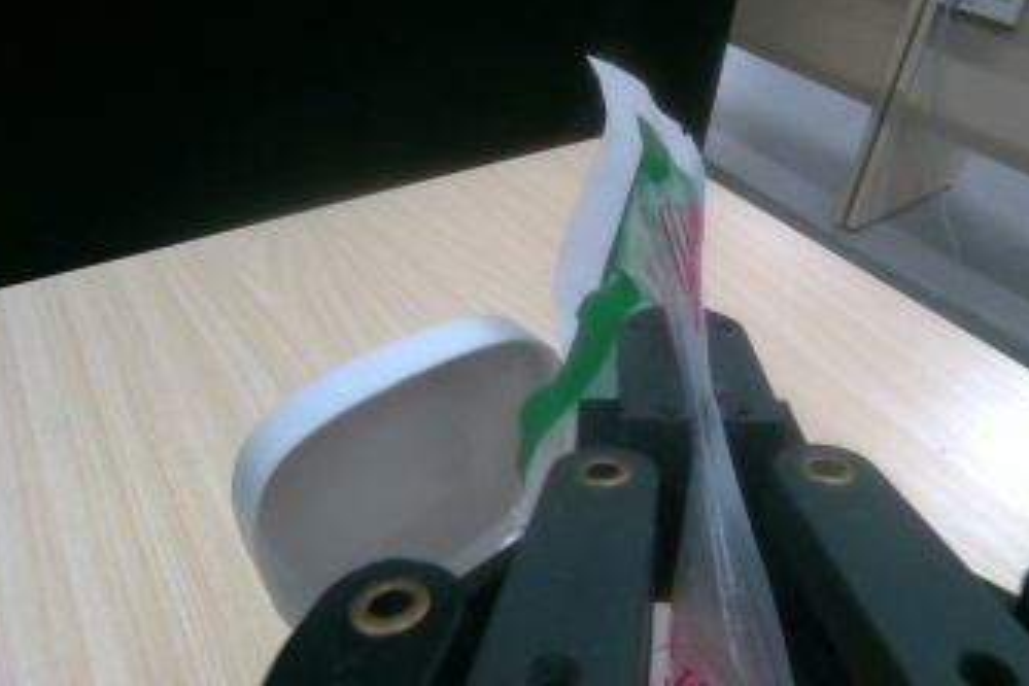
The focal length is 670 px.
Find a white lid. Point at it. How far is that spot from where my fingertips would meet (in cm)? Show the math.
Where the fingertips would meet: at (664, 354), depth ≈ 11.2 cm
White lid: at (378, 477), depth ≈ 14.0 cm
Forward = object depth - fingertip depth = 14.0 - 11.2 = 2.8 cm
Right of the fingertips ≈ -5.7 cm
Down from the fingertips ≈ 2.7 cm
Distance = √(forward² + right² + down²) = √(2.8² + (-5.7)² + 2.7²) = 6.9 cm
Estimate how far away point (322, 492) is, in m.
0.130
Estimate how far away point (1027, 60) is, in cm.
129.9
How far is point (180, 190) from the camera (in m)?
0.628
